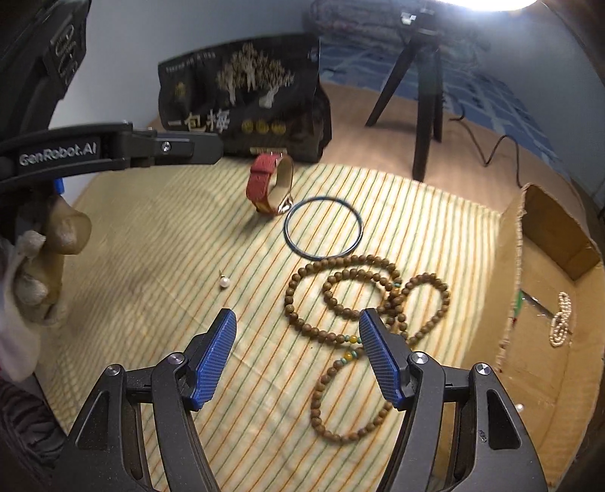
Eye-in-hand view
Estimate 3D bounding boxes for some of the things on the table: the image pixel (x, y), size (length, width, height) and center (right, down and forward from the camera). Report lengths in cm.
1. red watch: [276, 200], [5.9, 2.5, 5.2], [-2.6, -5.6, 20.5] cm

